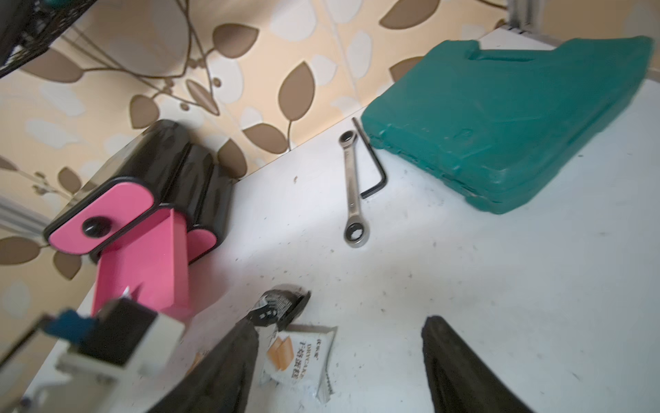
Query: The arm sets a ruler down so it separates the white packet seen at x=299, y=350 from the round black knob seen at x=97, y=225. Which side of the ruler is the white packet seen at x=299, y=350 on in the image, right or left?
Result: right
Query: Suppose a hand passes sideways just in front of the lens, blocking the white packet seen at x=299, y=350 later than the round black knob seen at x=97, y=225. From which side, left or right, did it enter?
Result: left
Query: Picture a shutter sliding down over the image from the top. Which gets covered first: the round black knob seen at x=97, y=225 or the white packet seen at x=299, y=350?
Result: the round black knob
